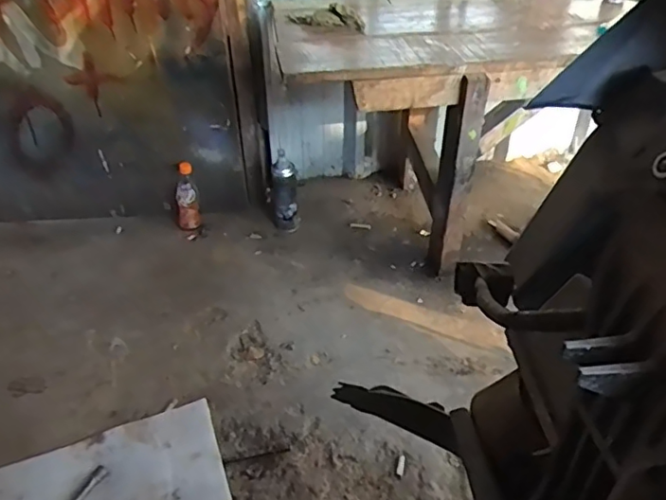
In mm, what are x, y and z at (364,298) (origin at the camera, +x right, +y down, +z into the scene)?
(78, 122, 1424)

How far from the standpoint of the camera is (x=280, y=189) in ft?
5.008

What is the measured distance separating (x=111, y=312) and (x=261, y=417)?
0.525 m

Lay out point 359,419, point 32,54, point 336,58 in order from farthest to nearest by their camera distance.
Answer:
point 32,54, point 336,58, point 359,419

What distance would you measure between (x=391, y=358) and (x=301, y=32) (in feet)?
2.460

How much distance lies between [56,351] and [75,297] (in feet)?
0.646

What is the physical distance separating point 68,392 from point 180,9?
876mm

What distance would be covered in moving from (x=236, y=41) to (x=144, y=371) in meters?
0.810

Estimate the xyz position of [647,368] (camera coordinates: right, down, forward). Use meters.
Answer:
(0.095, 0.036, 0.171)

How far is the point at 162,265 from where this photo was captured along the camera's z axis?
1518 millimetres

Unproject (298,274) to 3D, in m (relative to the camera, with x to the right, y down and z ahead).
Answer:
(-0.089, 0.063, 1.481)

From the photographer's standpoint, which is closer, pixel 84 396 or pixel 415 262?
pixel 84 396

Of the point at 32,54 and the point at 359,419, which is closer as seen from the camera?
the point at 359,419

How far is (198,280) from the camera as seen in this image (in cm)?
152.3

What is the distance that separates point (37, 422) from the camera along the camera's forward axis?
118.6 centimetres

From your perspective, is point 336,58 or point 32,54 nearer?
point 336,58

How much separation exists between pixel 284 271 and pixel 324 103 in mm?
487

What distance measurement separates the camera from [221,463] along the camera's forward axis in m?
1.086

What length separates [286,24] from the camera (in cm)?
131.1

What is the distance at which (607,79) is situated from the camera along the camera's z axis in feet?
1.142

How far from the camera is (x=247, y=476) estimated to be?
42.68 inches

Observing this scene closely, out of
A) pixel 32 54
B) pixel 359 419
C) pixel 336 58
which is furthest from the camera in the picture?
pixel 32 54

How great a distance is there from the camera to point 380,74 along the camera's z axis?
109.2cm
